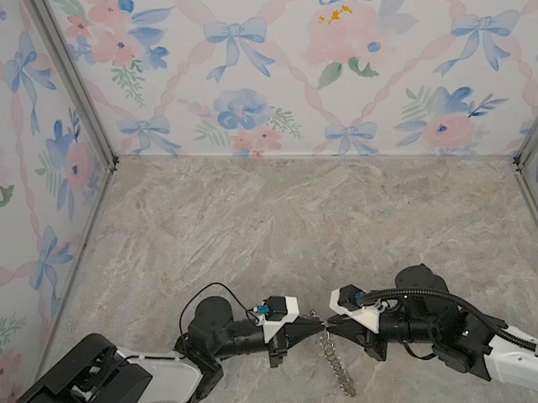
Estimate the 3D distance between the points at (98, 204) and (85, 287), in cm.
28.7
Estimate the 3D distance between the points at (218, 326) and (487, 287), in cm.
64.8
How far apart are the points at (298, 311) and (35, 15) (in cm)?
81.5
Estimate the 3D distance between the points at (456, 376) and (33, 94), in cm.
105.1
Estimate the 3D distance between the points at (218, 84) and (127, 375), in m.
0.783
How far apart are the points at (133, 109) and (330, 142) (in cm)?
54.2
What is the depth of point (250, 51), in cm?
101.7
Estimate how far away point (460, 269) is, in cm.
101.4
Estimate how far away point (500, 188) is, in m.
1.168
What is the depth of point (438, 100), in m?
1.127
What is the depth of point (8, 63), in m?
0.832
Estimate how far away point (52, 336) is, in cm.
95.4
